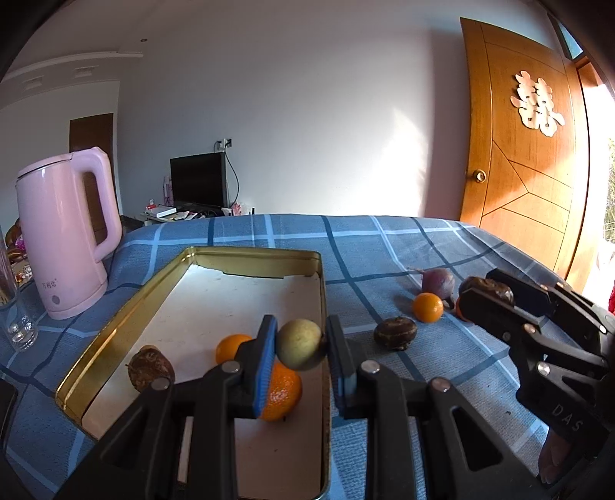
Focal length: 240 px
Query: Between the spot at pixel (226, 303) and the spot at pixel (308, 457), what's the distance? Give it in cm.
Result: 20.3 centimetres
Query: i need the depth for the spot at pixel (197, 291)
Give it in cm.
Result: 29.0 centimetres
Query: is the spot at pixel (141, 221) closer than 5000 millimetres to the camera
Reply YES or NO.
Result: YES
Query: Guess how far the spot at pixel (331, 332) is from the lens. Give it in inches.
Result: 4.1 inches
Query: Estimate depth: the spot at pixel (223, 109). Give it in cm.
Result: 154.6 centimetres
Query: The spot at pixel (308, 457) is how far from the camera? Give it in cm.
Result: 11.6 centimetres
